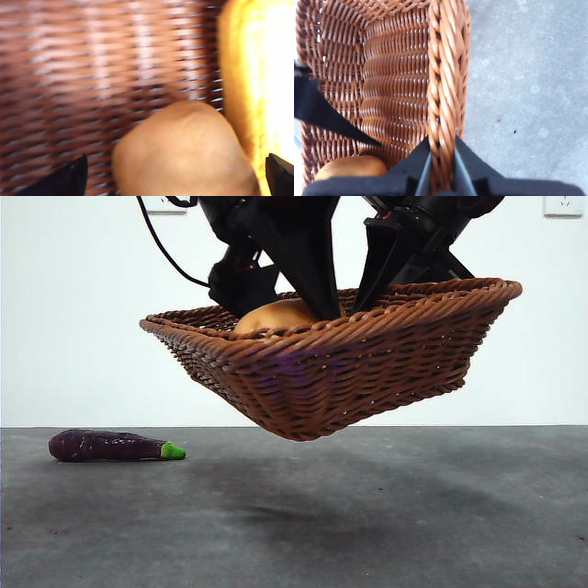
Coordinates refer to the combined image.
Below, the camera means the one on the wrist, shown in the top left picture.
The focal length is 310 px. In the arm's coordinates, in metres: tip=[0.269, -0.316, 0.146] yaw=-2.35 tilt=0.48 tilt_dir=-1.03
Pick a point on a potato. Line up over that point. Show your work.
Potato: at (186, 184)
Going straight down, the gripper lands at: (177, 165)
Offset right in the picture: about 0.001 m
Offset up in the picture: about -0.006 m
Picture right, in the arm's axes = (cos(yaw), sin(yaw)) = (cos(-2.35), sin(-2.35)) = (-0.703, -0.711)
Picture up, in the arm's axes = (-sin(yaw), cos(yaw)) = (0.711, -0.703)
Move = offset right * picture right + offset up * picture up = 0.001 * (-0.703, -0.711) + (-0.006) * (0.711, -0.703) = (-0.005, 0.004) m
New position = tip + move = (0.269, -0.316) + (-0.005, 0.004) = (0.264, -0.312) m
Distance to move = sqrt((-0.005)^2 + 0.004^2) = 0.006 m
Lined up to begin with (within 0.02 m)? 0.006 < 0.02, so yes
